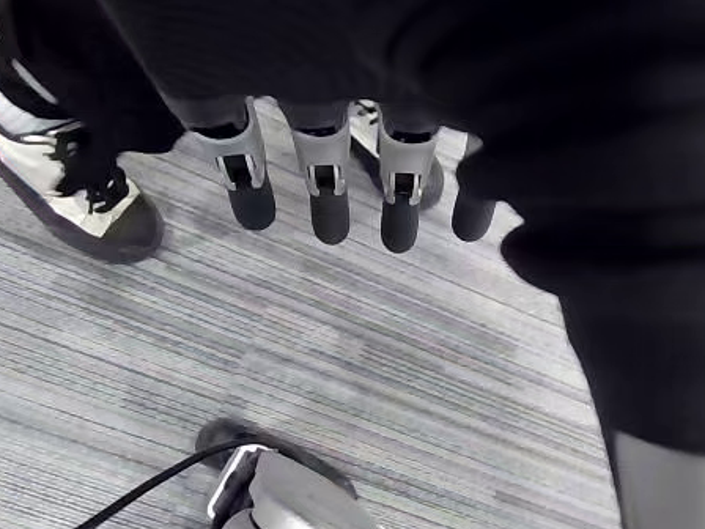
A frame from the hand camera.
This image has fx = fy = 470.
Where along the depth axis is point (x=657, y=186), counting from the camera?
About 0.056 metres
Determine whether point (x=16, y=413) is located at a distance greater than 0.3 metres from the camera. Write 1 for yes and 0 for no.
1
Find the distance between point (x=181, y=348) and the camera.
About 0.541 metres
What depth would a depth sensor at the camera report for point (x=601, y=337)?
About 0.070 metres
